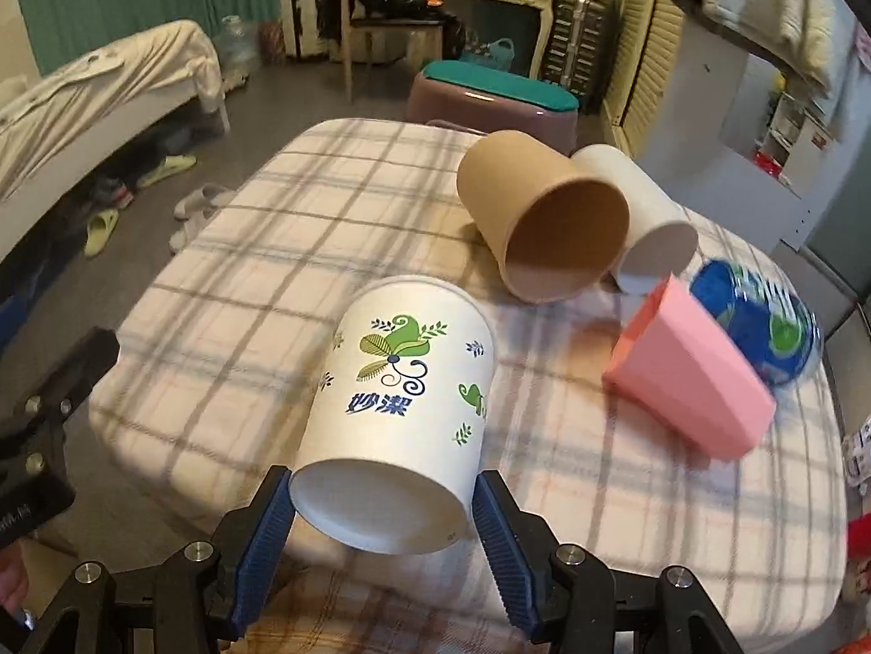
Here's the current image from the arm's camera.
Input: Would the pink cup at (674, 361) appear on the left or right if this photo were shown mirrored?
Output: left
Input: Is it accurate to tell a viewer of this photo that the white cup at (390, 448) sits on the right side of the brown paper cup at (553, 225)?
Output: no
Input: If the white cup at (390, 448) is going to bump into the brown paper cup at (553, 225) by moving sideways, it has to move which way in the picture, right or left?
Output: right
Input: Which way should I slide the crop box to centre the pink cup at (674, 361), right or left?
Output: right
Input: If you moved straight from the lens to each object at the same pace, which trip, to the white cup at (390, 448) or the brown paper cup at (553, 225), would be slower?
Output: the brown paper cup
